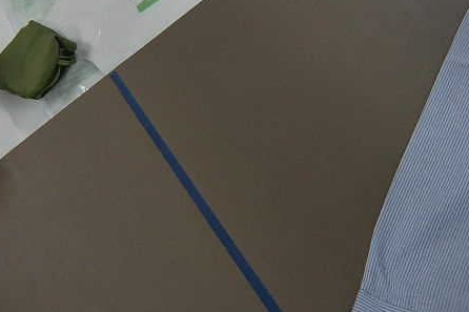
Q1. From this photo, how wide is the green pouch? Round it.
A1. Best guess: 11 cm.

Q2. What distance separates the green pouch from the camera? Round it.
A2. Somewhere near 74 cm.

